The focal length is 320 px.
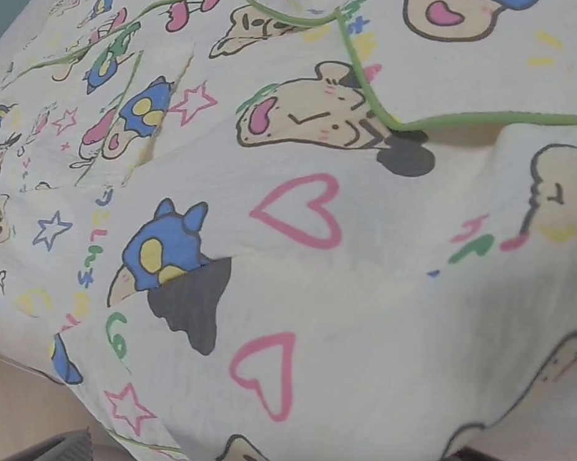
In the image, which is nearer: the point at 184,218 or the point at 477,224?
the point at 477,224

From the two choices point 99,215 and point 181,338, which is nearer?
point 181,338

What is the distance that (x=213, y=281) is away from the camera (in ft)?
0.288

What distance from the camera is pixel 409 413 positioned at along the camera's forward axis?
0.209ft

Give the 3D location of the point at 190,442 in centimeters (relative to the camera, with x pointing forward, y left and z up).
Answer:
(9.5, 3.3, -7.5)

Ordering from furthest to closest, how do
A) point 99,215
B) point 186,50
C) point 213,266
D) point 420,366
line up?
point 186,50 > point 99,215 > point 213,266 > point 420,366

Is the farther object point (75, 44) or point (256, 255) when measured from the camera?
point (75, 44)

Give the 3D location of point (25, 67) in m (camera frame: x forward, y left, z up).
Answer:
(0.299, 0.314, 0.217)

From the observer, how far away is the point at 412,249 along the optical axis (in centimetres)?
8.2

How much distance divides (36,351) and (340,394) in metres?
0.173

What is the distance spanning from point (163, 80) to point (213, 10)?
0.050 metres

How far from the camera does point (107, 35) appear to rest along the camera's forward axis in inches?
8.00

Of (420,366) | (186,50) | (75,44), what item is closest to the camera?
(420,366)

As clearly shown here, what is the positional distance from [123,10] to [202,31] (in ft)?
0.509

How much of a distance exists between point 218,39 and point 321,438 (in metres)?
0.166

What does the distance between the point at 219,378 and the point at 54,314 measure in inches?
3.65

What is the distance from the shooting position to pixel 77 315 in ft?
0.370

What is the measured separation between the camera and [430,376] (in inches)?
2.57

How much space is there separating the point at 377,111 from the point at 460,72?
25 mm

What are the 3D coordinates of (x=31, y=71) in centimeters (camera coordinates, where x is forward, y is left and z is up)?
(23.2, 23.3, 16.2)

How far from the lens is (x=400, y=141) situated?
0.089 metres

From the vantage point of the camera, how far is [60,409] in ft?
1.920

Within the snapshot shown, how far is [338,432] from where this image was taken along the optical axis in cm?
6.9
